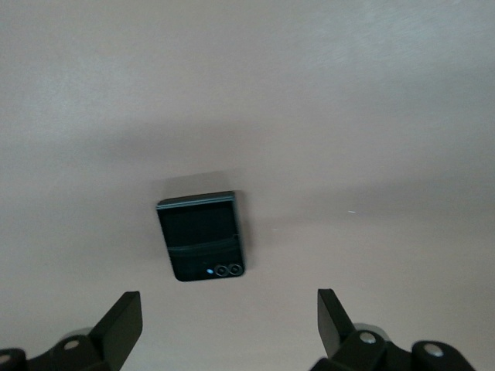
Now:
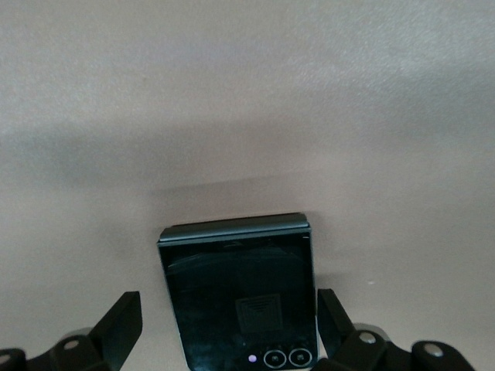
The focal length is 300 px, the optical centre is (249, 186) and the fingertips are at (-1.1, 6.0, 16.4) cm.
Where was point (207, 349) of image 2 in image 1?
[186, 267]
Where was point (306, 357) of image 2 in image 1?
[238, 269]
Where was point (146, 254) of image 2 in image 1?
[150, 214]
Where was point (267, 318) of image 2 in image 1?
[216, 248]
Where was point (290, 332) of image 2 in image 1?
[229, 255]
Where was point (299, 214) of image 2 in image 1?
[231, 191]
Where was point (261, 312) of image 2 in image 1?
[213, 244]
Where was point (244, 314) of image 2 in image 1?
[204, 246]
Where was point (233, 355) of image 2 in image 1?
[199, 270]
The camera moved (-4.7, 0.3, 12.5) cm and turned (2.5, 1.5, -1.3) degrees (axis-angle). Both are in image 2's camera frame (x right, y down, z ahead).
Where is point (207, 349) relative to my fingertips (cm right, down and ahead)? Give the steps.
In image 1: (186, 267)
Lens distortion: small
Without the rotation = (186, 267) rotated by (-2.5, -1.5, 1.3) degrees = (175, 280)
Shift in y = 280 - 349 = -69 px
Pixels from centre = 280 - 186 = 94 px
Depth = (focal length * move down - pixels from centre * move ahead) / shift = (300 * 0.3 - 94 * 12.5) / (-69) = (90 - 1175) / (-69) = -1085 / (-69) = 15.7 cm
Right of the camera = (x - centre x) * depth / focal length = (207 - 249) * 15.7 / 300 = -2.2 cm
Down from the camera = (y - centre y) * depth / focal length = (349 - 186) * 15.7 / 300 = 8.5 cm
From the fingertips = (right, down, depth) - fingertips = (-2.2, 8.5, 15.7) - (-1.1, 6.0, 16.4) = (-1.1, 2.5, -0.7) cm
Between the fingers? no
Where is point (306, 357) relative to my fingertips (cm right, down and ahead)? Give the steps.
In image 1: (238, 269)
Lens distortion: small
Without the rotation = (238, 269) rotated by (-2.5, -1.5, 1.3) degrees = (228, 283)
Shift in x = 228 - 306 = -78 px
Pixels from centre = 228 - 249 = -21 px
Depth = (focal length * move right - pixels from centre * move ahead) / shift = (300 * (-4.7) - (-21) * 12.5) / (-78) = (-1410 - (-262.5)) / (-78) = -1147.5 / (-78) = 14.7 cm
Right of the camera = (x - centre x) * depth / focal length = (306 - 249) * 14.7 / 300 = 2.8 cm
Down from the camera = (y - centre y) * depth / focal length = (357 - 186) * 14.7 / 300 = 8.4 cm
From the fingertips = (right, down, depth) - fingertips = (2.8, 8.4, 14.7) - (-1.1, 6.0, 16.4) = (3.9, 2.4, -1.7) cm
Between the fingers? no
